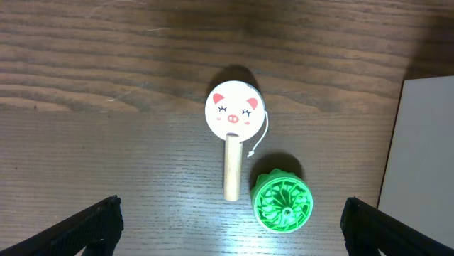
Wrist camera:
Input: Camera-frame coordinates of the white pig-face paddle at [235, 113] (x right, y down, z forward), in centimeters?
Output: (0.6, -1.2, 18.8)
Input: How far is the wooden handle from the fingertips along the camera's axes (x right, y down, z forward)? Express x, y, z in centimeters as the signed offset from the fingertips to it.
Output: (0.6, -2.0, 9.6)
Input: Please report the offset of the round green ridged toy from the fingertips as a signed x, y, z triple in centimeters along the camera axes x right, y down, z forward.
Output: (4.4, 2.2, 9.5)
